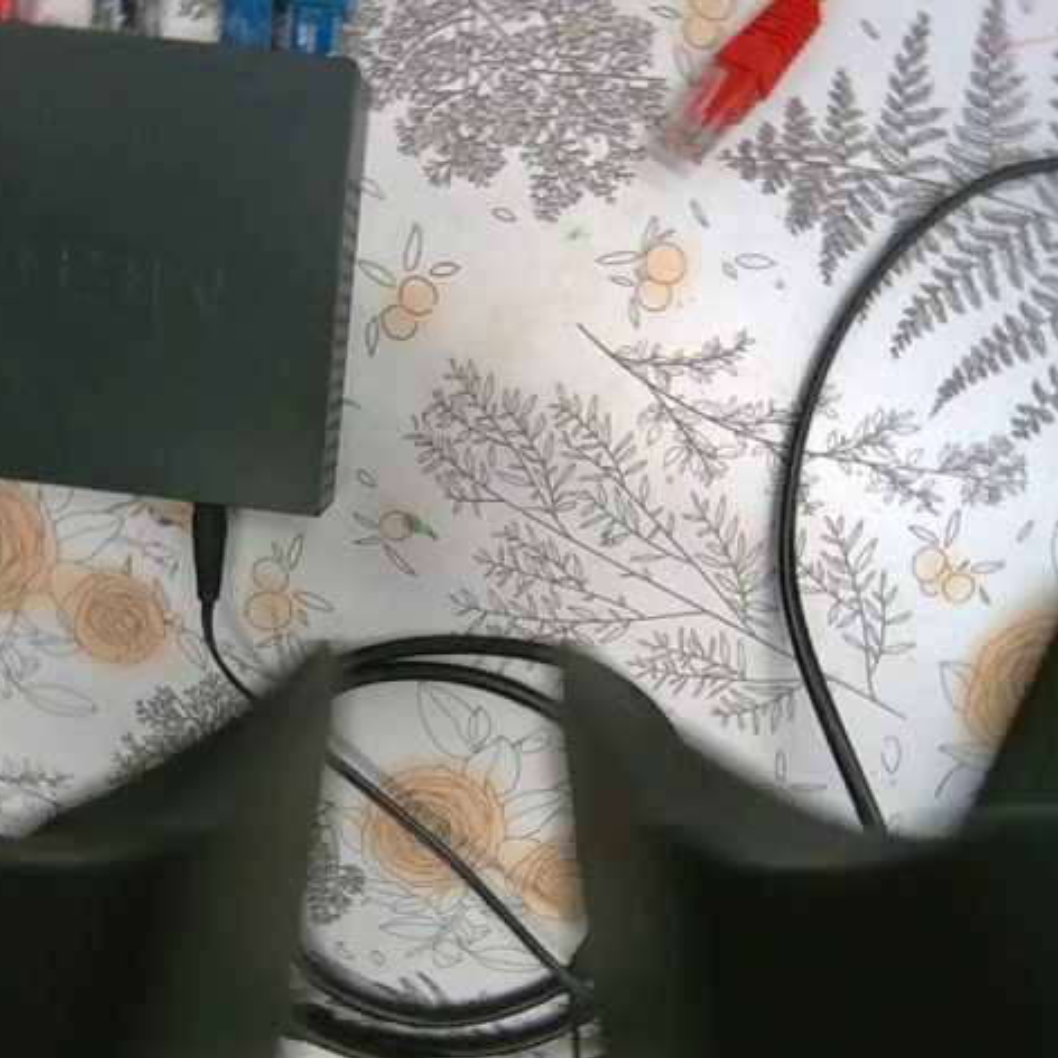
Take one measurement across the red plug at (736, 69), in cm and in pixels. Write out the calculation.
True span ≈ 1.4 cm
Opposite edges: (718, 56), (769, 93)
Span in pixels = √((769 - 718)² + (93 - 56)²) = 63 px
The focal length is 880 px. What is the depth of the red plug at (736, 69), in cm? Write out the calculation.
Depth = focal length × true span / span in pixels = 880 × 1.4 / 63 = 19.6 cm
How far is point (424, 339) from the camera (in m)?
0.22
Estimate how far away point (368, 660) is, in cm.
23.8
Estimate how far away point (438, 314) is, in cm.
21.9
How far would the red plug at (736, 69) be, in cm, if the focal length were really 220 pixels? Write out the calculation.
Depth = focal length × true span / span in pixels = 220 × 1.4 / 63 = 4.9 cm
